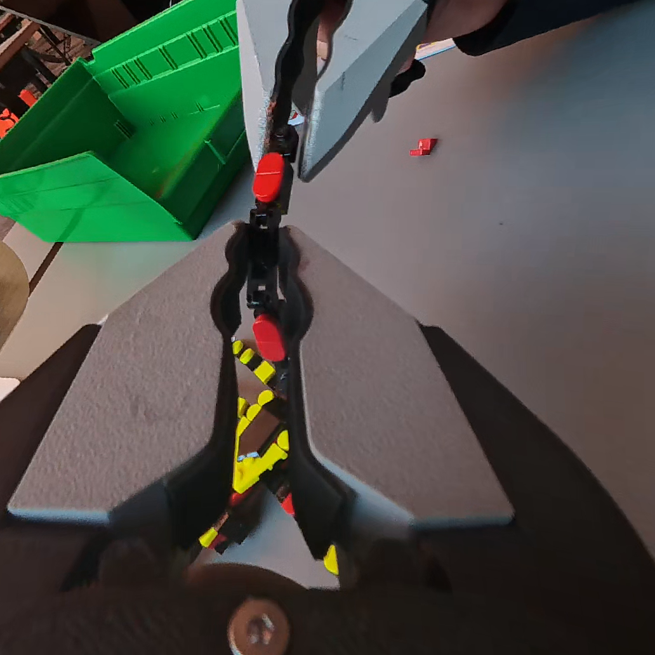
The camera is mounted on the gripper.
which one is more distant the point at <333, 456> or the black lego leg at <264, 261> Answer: the black lego leg at <264, 261>
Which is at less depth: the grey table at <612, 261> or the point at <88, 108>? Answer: the grey table at <612, 261>
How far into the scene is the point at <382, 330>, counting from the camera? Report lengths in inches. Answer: 3.8 in
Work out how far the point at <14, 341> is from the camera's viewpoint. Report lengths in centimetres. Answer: 42.9 cm
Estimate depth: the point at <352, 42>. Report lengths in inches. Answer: 5.9 in
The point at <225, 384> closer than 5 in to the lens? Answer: yes
